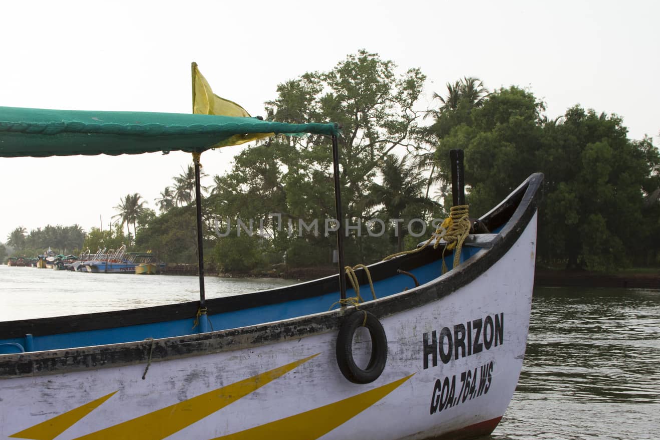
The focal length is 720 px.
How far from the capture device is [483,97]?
46549mm

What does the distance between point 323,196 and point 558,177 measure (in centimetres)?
1446

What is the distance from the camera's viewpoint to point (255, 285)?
3600cm

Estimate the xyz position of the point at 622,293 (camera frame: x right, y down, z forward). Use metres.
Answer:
(10.76, 2.72, 26.41)

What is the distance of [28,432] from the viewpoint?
136 inches

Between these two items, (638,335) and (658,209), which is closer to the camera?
(638,335)

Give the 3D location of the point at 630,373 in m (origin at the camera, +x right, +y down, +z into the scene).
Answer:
(3.73, 1.91, 8.91)

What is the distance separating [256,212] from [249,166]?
3.07 metres

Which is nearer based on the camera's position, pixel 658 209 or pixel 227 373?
pixel 227 373

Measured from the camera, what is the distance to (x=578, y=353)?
10.8 meters

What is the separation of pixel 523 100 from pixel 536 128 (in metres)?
2.18

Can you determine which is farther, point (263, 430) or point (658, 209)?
point (658, 209)

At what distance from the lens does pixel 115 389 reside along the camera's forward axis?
143 inches

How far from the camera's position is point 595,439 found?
5726mm

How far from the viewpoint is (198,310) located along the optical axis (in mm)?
5407

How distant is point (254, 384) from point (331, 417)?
0.63 metres

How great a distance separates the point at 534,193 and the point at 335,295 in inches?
70.3

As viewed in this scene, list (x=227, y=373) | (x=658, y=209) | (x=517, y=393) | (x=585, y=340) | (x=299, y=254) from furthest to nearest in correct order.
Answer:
1. (x=299, y=254)
2. (x=658, y=209)
3. (x=585, y=340)
4. (x=517, y=393)
5. (x=227, y=373)

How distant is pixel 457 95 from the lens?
160 ft

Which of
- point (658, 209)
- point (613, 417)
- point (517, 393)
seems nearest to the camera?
point (613, 417)

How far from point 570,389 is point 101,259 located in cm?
7735

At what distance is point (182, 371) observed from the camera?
3.80 metres

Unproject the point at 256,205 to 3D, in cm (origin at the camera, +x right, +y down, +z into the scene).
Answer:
(-488, -94, 4737)
